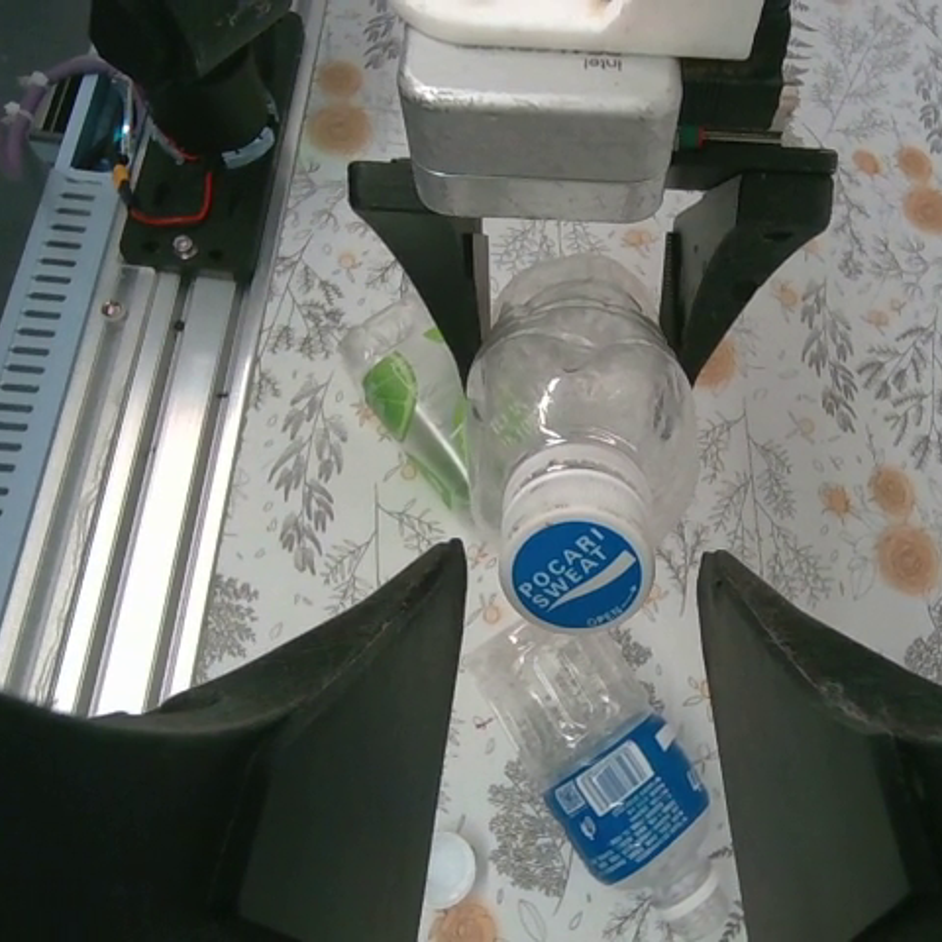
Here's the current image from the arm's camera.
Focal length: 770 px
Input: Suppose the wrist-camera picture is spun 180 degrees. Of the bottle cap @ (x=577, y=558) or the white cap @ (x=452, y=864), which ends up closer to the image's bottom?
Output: the bottle cap
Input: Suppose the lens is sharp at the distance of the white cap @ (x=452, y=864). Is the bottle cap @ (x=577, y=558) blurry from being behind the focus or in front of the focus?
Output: in front of the focus
